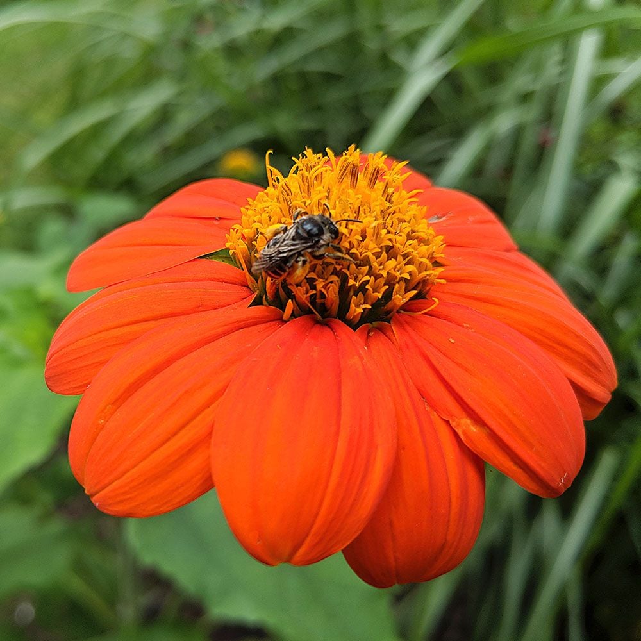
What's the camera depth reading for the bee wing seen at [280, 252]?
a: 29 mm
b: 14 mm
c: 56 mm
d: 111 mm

d

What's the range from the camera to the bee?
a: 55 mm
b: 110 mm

b

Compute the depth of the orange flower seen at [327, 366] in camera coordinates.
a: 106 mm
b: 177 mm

a

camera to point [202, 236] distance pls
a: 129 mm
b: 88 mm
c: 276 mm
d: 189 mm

a

